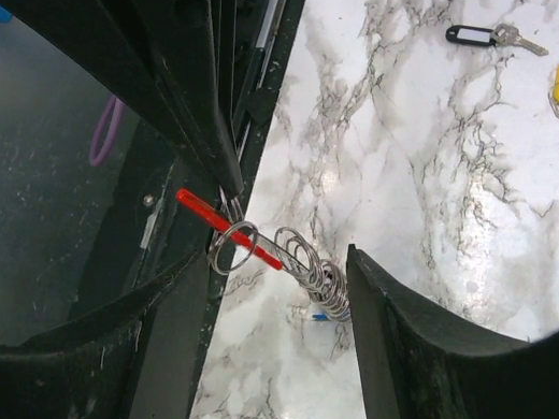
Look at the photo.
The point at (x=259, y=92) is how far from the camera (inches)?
18.0
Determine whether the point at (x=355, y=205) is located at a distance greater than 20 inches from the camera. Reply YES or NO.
NO
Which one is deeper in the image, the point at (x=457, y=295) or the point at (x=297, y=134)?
point at (x=297, y=134)
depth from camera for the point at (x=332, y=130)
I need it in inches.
16.0
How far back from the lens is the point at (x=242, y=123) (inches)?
17.8
